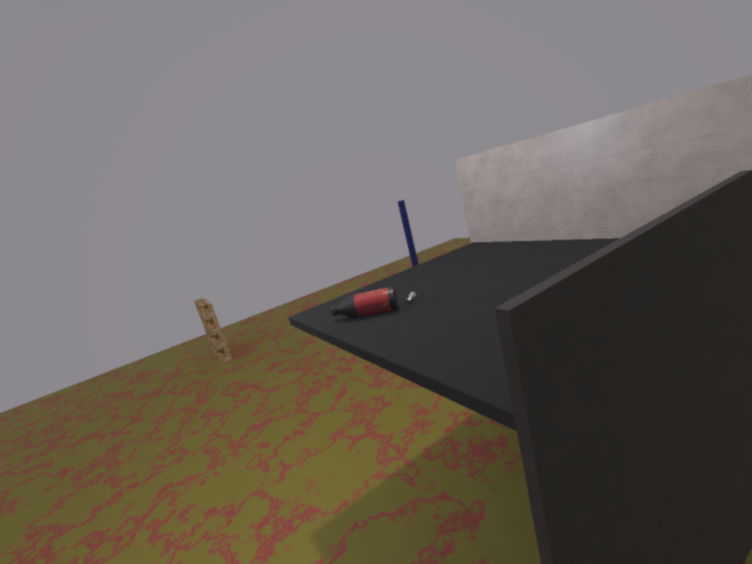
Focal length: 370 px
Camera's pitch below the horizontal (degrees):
13°
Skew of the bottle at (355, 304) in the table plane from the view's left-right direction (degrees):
6°
